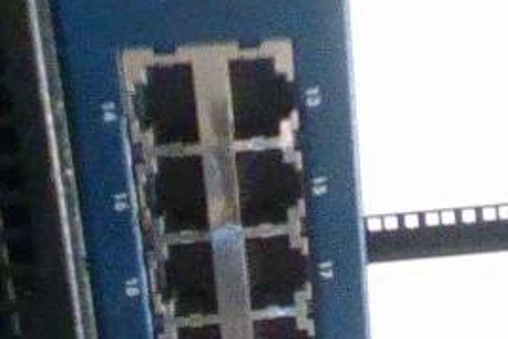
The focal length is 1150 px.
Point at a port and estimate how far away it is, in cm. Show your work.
Position in the image: (277, 267)
Edges: (275, 235), (282, 305)
Span in the image = sqrt((282 - 275)**2 + (305 - 235)**2) = 70 px
Real span ~ 1.2 cm
Depth = focal length * real span / span in the image = 1150 * 1.2 / 70 = 19.7 cm
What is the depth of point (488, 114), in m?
1.38
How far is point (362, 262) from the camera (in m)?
0.19
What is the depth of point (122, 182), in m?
0.18
